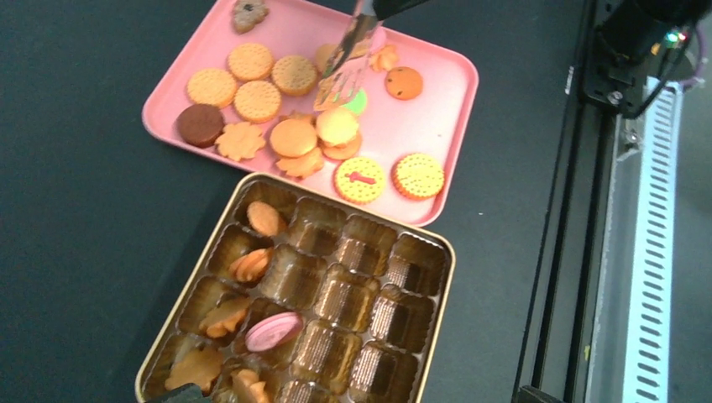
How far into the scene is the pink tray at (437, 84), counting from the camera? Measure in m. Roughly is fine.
0.41 meters.

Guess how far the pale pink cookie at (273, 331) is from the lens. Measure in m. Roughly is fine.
0.26 meters.

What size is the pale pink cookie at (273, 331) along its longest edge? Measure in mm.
43 millimeters.

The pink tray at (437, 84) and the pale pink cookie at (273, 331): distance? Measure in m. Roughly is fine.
0.31 meters.

